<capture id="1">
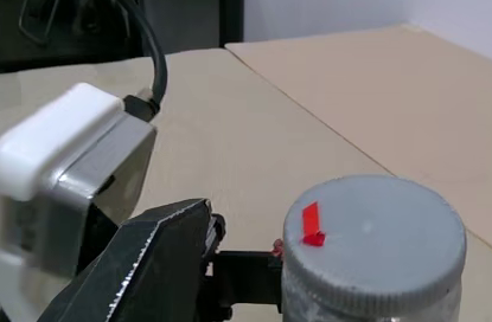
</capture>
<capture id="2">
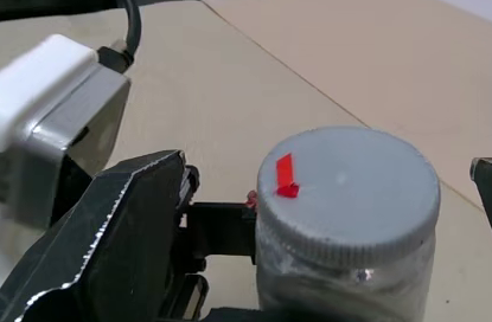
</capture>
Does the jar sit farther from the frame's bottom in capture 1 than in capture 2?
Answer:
no
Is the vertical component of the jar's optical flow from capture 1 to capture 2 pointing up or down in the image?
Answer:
up
